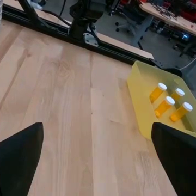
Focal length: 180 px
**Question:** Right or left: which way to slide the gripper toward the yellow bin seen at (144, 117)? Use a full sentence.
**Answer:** With respect to the fingers, the yellow bin seen at (144, 117) is located on the right.

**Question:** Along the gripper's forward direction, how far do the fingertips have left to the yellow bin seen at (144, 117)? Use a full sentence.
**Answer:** The gripper's remaining advance to be level with the yellow bin seen at (144, 117) is 11.3 in.

